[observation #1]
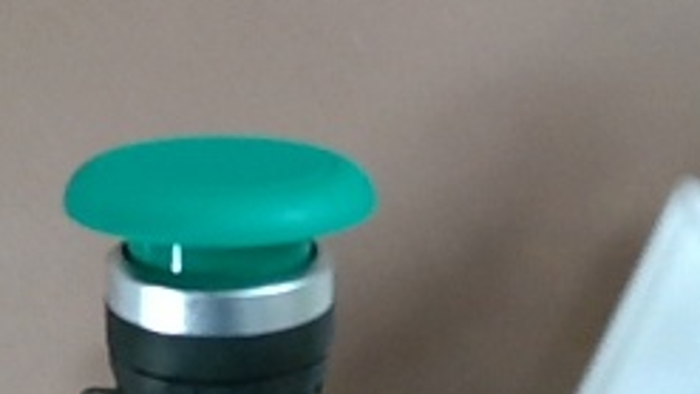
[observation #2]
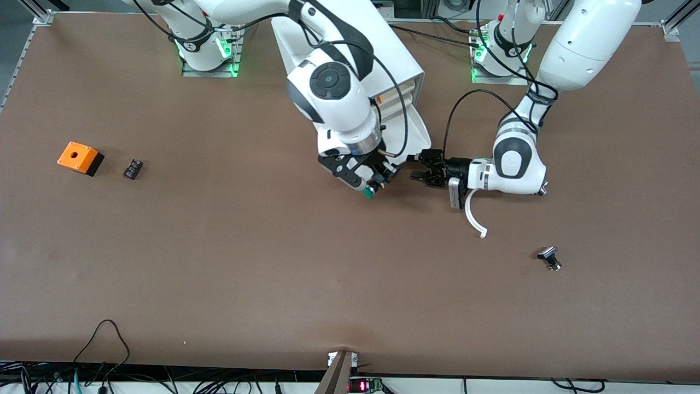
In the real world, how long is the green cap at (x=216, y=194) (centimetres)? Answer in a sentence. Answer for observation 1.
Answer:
The overall length of the green cap at (x=216, y=194) works out to 3.7cm.
